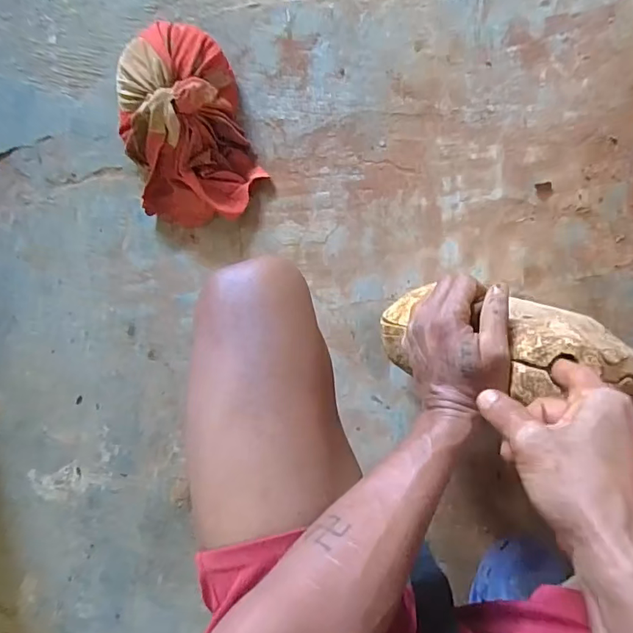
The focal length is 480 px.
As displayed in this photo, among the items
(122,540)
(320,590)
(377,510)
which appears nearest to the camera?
(320,590)

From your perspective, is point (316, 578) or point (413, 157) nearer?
point (316, 578)

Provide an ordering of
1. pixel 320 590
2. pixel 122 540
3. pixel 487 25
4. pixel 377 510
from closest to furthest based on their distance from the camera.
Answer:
pixel 320 590 → pixel 377 510 → pixel 487 25 → pixel 122 540

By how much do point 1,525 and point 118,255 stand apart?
18.79 inches

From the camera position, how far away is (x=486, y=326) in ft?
1.32

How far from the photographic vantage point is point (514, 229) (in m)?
0.64

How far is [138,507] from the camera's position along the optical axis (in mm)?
711

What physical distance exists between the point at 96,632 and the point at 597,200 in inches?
36.95

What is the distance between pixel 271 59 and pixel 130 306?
1.318ft

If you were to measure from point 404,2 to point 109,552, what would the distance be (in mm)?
879

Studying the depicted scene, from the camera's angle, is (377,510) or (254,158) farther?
(254,158)

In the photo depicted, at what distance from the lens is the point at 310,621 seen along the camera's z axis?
0.29m

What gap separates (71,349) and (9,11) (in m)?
0.50

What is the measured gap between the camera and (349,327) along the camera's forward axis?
66.6 centimetres

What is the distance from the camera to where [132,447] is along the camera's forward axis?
0.71m

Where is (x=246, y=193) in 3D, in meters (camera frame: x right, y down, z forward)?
(-0.097, -0.170, 0.666)

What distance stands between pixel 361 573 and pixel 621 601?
146 millimetres

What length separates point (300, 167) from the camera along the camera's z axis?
0.67 meters

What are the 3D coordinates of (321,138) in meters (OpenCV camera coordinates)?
(0.006, -0.247, 0.666)

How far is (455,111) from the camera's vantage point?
63.8 centimetres

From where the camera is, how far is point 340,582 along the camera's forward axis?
30.9 centimetres

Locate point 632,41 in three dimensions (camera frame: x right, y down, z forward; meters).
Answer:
(0.398, -0.346, 0.607)

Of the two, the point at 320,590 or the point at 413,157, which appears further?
the point at 413,157
